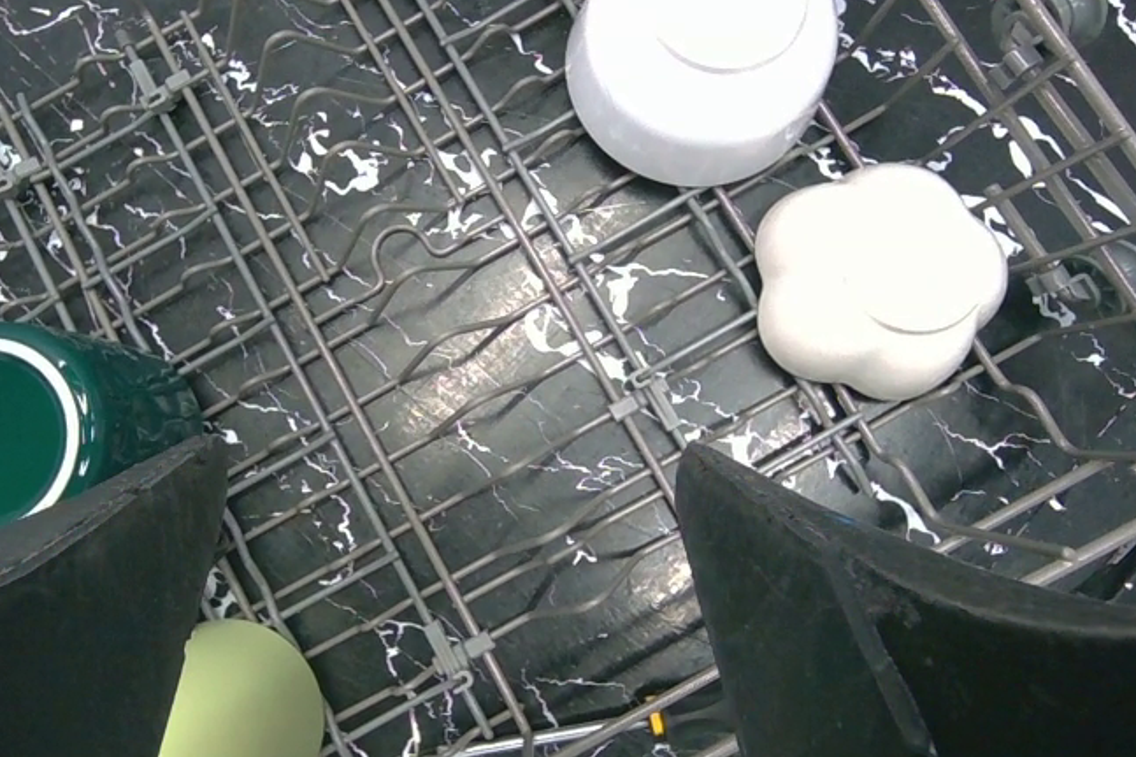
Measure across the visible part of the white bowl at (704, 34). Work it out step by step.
Physical size ≈ 10.3 cm
Edges: (568, 62), (833, 62)
Apparent size = 833 - 568 = 265 px
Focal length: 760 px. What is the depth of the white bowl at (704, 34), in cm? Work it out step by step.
Distance = focal length × physical size / apparent size = 760 × 10.3 / 265 = 29.5 cm
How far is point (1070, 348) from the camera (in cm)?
31.4
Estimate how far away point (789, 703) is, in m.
0.101
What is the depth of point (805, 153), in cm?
33.0
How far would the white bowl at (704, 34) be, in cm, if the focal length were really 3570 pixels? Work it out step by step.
Distance = focal length × physical size / apparent size = 3570 × 10.3 / 265 = 138.8 cm
